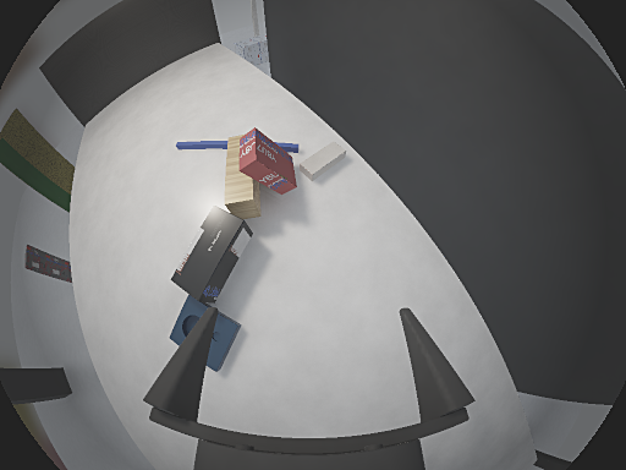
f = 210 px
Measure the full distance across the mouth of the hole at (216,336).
Roughly 1.3 centimetres.
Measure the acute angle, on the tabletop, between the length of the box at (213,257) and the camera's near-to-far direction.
Roughly 21°.
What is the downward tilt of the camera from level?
Roughly 70°.
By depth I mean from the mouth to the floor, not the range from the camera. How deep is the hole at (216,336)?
Roughly 0.4 centimetres.
